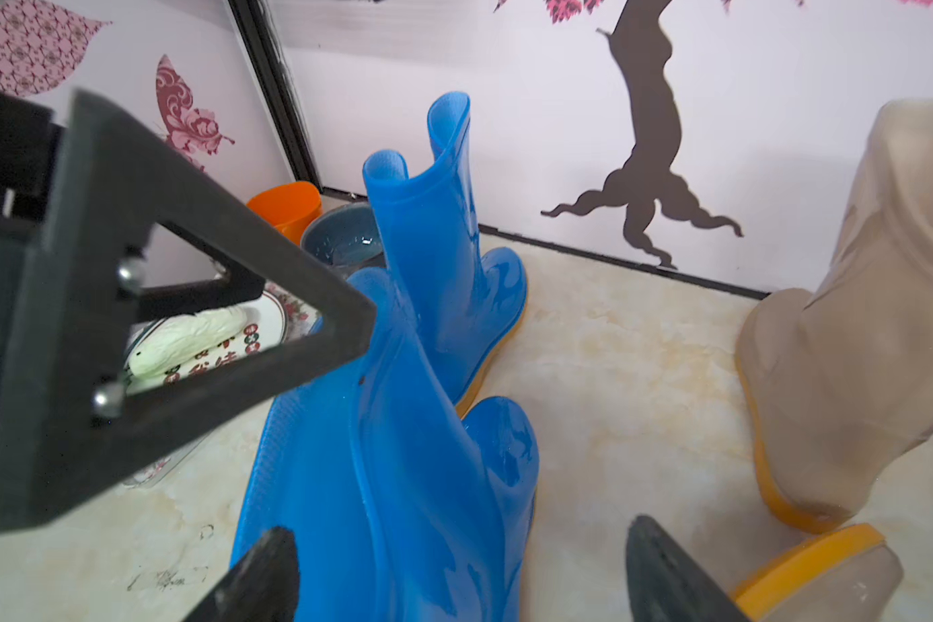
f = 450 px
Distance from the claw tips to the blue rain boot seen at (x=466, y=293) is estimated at 0.30 meters.
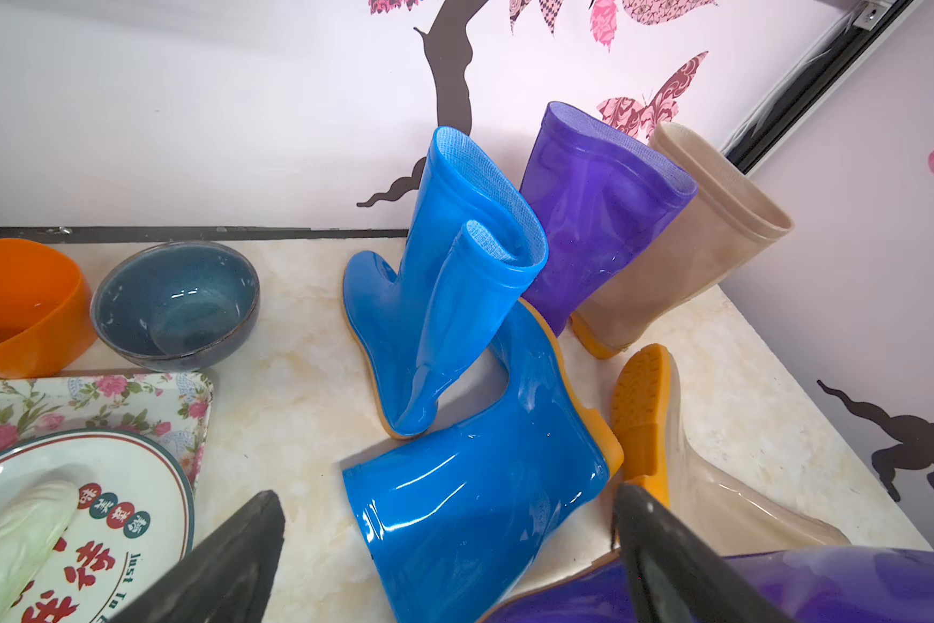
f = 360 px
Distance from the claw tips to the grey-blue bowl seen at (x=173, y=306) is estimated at 0.42 meters.
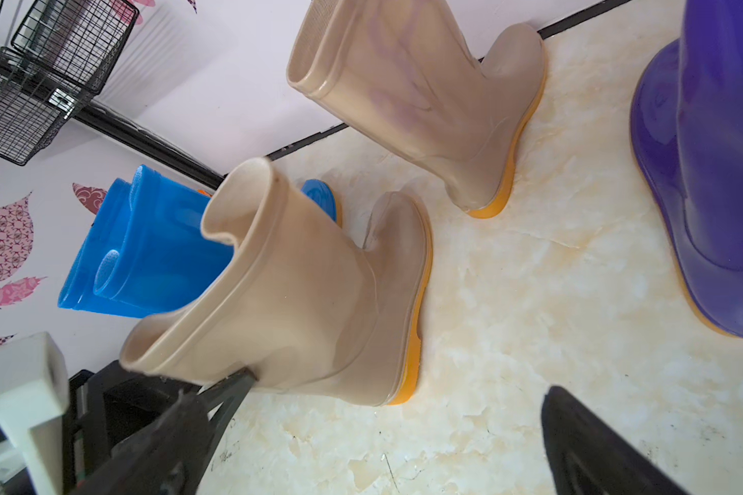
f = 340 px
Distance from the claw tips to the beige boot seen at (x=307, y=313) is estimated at 0.16 meters.
